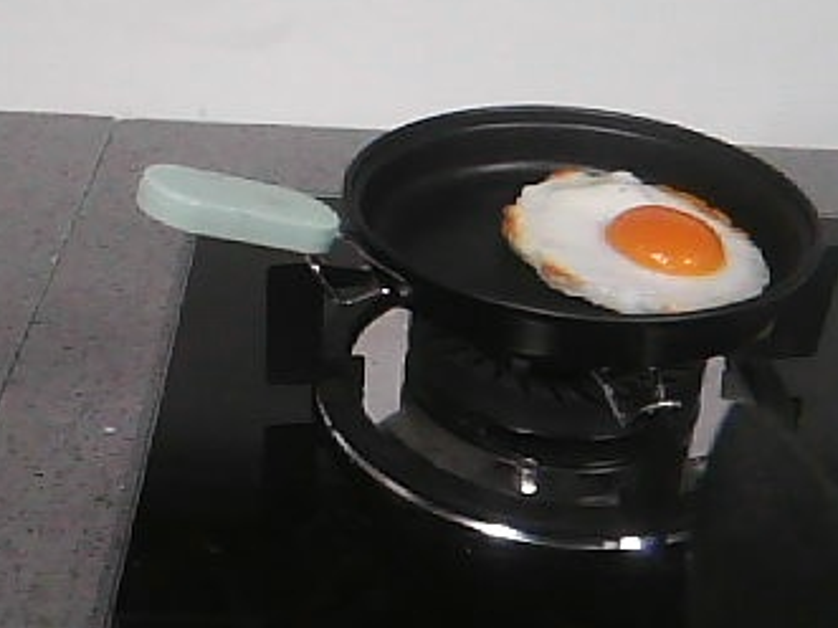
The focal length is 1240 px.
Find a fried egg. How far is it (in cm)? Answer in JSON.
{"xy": [631, 244], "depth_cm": 43.1}
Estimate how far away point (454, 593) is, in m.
0.383
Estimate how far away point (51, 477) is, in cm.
42.9
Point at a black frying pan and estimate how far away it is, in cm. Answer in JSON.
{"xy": [429, 191], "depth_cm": 48.8}
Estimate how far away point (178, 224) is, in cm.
36.4
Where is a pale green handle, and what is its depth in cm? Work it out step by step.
Position in the image: (203, 203)
Edges: (138, 190), (337, 228)
Span in the image = sqrt((337 - 138)**2 + (228 - 190)**2) = 203 px
Real span ~ 6.3 cm
Depth = focal length * real span / span in the image = 1240 * 6.3 / 203 = 38.5 cm
